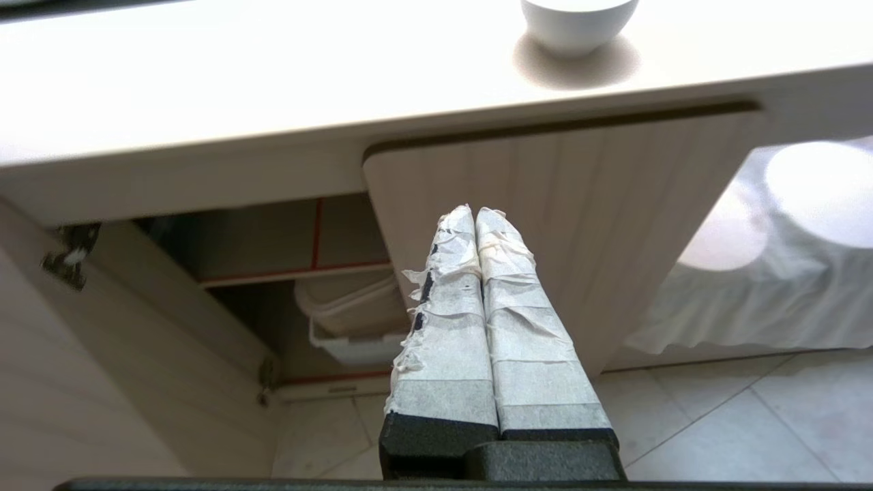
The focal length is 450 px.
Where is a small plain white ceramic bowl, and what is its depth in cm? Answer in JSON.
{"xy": [574, 26], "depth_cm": 37.2}
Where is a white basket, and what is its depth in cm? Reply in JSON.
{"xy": [371, 350], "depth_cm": 103.3}
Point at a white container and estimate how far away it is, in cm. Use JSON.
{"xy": [352, 302], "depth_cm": 90.7}
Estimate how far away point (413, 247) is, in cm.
56.8
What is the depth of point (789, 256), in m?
0.790
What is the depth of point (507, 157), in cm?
44.6
